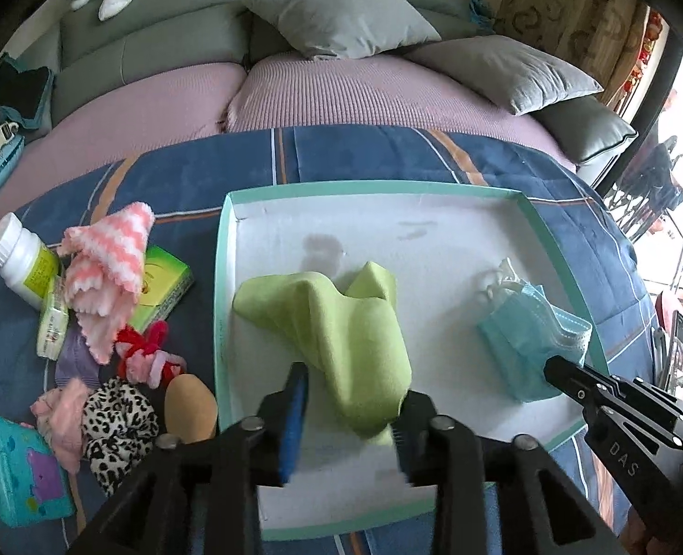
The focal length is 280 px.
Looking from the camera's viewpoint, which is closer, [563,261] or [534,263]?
[563,261]

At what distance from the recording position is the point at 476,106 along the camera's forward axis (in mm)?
454

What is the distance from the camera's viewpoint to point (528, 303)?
162 millimetres

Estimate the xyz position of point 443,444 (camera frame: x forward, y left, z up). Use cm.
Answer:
(6.9, -3.0, -4.8)

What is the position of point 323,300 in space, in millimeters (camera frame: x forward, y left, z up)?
(142, 9, -12)

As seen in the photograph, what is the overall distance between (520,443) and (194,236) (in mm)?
251

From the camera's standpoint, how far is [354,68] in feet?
1.575

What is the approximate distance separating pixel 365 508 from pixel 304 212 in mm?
220

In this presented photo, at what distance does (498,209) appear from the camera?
0.860ft

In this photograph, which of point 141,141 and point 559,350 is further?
point 141,141

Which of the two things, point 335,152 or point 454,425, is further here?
point 335,152

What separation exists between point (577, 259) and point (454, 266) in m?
0.181

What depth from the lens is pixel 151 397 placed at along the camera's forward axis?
0.143 metres

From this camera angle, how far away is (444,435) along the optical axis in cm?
6.9

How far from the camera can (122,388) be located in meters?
0.123

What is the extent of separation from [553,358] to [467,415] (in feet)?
0.227

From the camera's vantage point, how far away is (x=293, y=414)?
84 mm

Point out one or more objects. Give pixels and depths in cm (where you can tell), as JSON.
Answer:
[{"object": "teal pack", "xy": [17, 470]}, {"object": "white bottle", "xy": [20, 257]}, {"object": "blue face mask", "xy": [524, 336], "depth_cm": 15.9}, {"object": "green cloth", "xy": [345, 322], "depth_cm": 14.0}, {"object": "leopard scrunchie", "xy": [113, 424]}, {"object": "red-pink hair tie", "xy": [148, 350]}]
